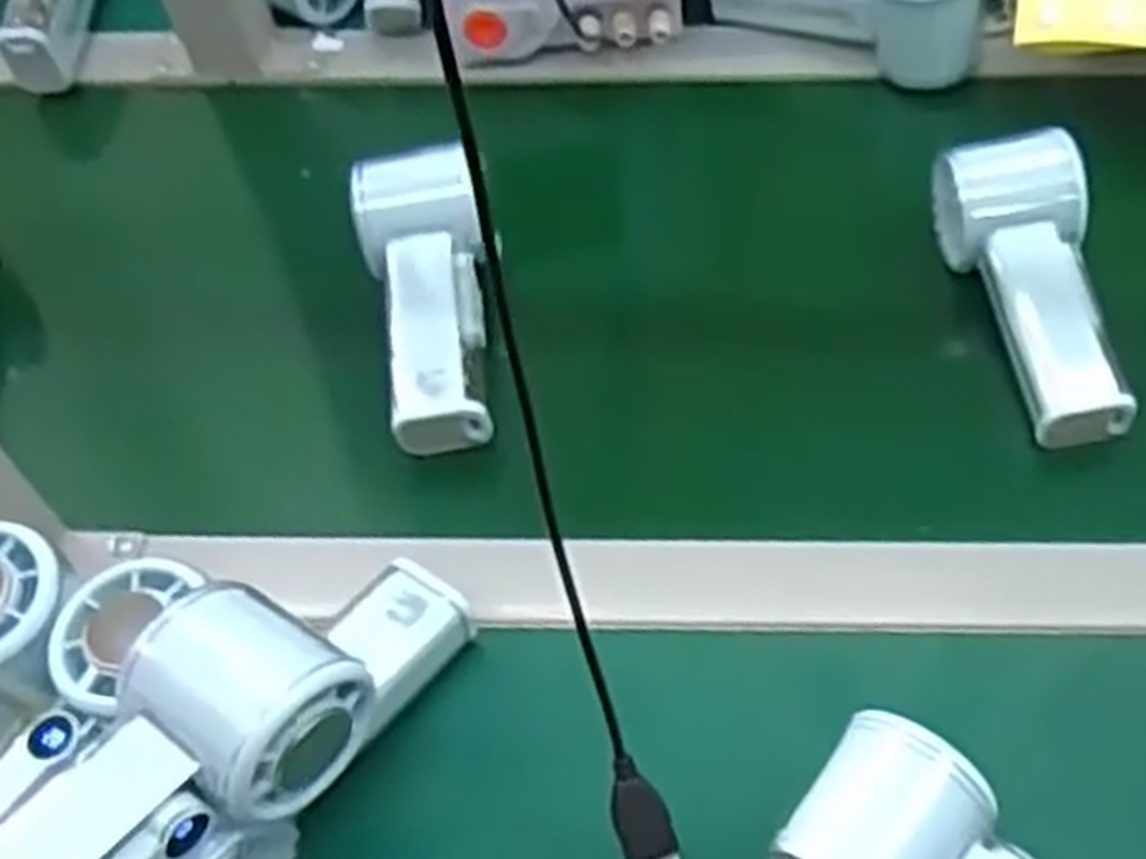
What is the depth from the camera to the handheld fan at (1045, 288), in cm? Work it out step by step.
Opposite edges: (996, 139), (1064, 449)
Real size parallel to the image plane: about 14.1 cm
Size in pixels = sqrt((1064 - 996)^2 + (449 - 139)^2) = 317 px
Focal length: about 1270 px
Depth = focal length * real size / size in pixels = 1270 * 14.1 / 317 = 56.5 cm
